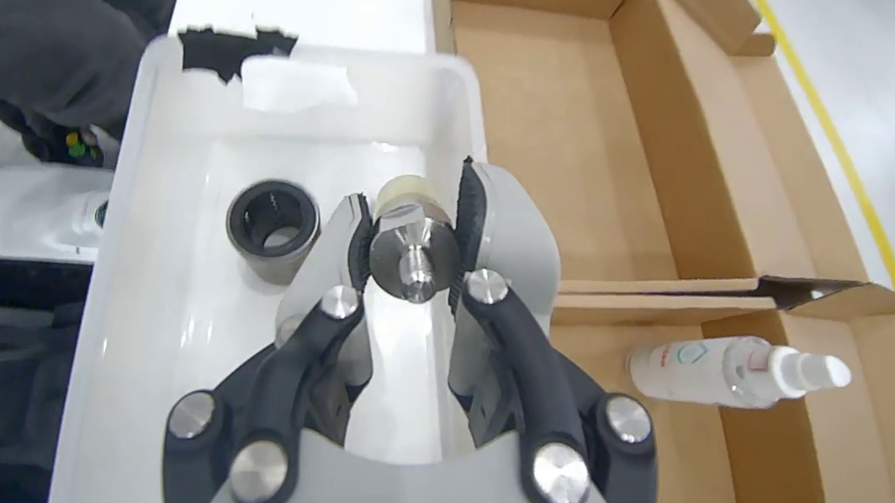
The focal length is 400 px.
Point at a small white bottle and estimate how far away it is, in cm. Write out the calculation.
Location: (731, 371)
Edges: (739, 337), (739, 406)
Span in pixels = 406 − 337 = 69 px
Actual span ≈ 3.9 cm
Distance = focal length × actual span ÷ span in pixels = 400 × 3.9 ÷ 69 = 22.6 cm
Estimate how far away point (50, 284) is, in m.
0.500
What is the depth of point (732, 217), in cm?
30.1
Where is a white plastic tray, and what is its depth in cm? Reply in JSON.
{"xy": [177, 309], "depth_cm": 26.5}
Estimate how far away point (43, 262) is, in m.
0.457
